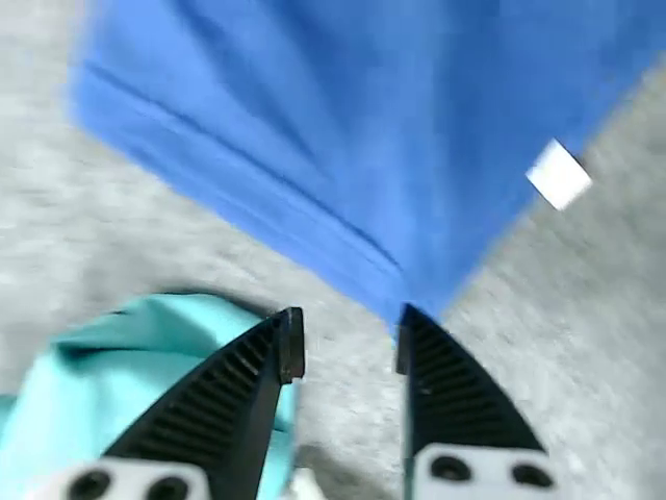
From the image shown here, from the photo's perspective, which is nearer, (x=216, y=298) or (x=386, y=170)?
(x=386, y=170)

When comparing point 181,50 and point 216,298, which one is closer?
point 181,50

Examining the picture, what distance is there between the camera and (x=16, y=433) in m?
0.18

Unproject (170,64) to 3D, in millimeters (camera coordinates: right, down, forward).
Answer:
(-54, -65, 171)

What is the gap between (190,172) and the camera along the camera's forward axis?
0.18 meters

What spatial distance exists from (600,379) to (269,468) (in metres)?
0.14

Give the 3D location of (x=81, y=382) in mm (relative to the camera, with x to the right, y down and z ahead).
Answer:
(-85, 49, 171)

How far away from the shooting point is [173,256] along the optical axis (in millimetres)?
208

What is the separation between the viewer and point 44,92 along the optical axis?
19.4 centimetres

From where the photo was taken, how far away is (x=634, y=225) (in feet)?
0.54

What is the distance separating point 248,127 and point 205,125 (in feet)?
0.05

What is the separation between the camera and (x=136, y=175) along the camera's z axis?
198mm

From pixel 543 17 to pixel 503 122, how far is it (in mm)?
32

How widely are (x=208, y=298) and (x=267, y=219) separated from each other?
0.04 metres

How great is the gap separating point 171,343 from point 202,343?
0.038ft

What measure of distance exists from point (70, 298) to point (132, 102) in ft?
0.35

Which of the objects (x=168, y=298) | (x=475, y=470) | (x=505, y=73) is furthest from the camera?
(x=168, y=298)

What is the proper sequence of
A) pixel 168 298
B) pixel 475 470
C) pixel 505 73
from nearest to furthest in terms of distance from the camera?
pixel 475 470, pixel 505 73, pixel 168 298

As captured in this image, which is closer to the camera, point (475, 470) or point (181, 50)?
point (475, 470)

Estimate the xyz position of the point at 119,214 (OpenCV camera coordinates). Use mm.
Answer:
(-87, -13, 207)

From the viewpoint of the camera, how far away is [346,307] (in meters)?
0.20

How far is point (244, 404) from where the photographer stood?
96 mm

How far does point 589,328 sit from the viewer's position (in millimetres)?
178
